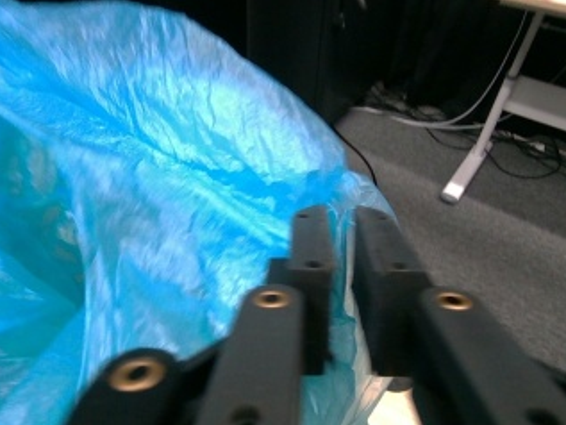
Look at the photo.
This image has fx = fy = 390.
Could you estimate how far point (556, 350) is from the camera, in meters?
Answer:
Maybe 1.037 m.
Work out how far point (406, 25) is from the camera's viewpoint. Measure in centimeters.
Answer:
Around 180.1 cm.
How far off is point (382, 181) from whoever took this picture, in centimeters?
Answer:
Depth: 155.6 cm.
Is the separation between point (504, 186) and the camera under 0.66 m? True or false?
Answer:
False
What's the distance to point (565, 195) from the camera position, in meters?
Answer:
I'd estimate 1.507 m.
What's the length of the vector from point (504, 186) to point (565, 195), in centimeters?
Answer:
roughly 24.5 cm
